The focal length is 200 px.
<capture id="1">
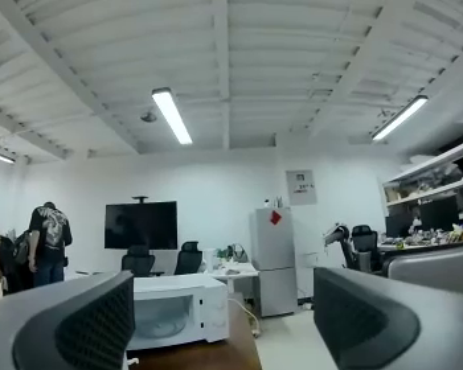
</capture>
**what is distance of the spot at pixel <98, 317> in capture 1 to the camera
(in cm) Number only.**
5.3

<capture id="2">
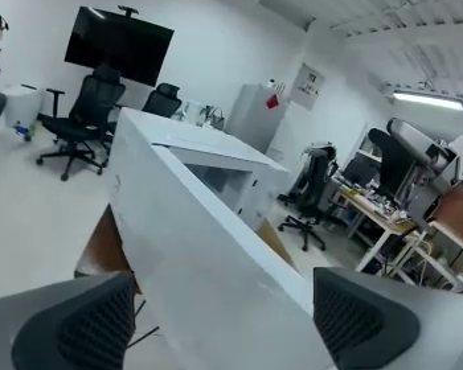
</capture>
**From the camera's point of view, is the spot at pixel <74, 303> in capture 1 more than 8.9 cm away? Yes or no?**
No

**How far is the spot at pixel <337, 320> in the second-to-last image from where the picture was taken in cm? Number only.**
6.5

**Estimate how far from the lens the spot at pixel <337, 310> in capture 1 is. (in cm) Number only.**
6.6

